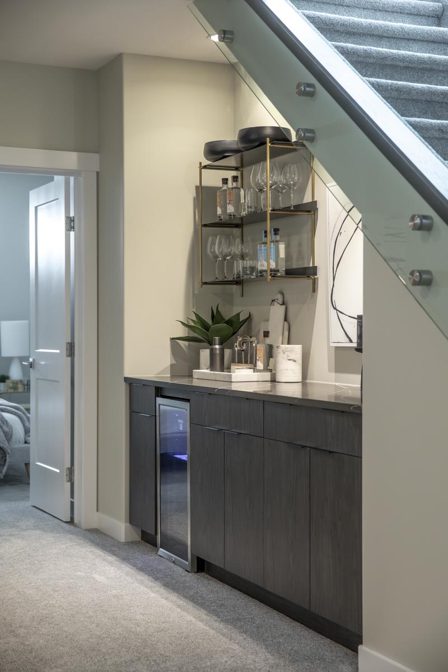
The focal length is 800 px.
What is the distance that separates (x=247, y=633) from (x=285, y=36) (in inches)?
86.7

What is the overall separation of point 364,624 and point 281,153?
241cm

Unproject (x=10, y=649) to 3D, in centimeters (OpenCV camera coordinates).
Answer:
(-80, 118, 299)

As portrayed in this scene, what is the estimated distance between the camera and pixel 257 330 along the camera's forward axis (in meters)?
4.63

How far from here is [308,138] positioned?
2.20 metres

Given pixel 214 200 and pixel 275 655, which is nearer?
pixel 275 655

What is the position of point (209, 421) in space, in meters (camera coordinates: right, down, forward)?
(-0.07, 0.40, 3.75)

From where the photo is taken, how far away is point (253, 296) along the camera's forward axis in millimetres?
4664

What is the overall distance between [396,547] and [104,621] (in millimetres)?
1346

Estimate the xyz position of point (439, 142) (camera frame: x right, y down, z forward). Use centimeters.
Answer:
(70, -63, 259)

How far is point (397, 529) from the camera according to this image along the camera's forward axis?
102 inches

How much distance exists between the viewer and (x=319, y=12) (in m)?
3.47

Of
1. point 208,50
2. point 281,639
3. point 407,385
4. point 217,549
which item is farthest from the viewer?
point 208,50

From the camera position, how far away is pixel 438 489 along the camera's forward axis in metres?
2.42

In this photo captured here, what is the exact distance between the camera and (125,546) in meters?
4.48

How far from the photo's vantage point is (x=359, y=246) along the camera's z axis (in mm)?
3670

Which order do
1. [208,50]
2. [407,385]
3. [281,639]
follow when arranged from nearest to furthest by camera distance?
[407,385]
[281,639]
[208,50]

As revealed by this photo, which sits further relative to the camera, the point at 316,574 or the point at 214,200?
the point at 214,200

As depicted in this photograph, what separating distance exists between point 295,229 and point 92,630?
2.20 m

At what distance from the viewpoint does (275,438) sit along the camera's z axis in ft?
10.6

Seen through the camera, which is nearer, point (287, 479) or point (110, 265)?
point (287, 479)

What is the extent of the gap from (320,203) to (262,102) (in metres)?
1.35

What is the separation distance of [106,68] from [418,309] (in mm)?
3029
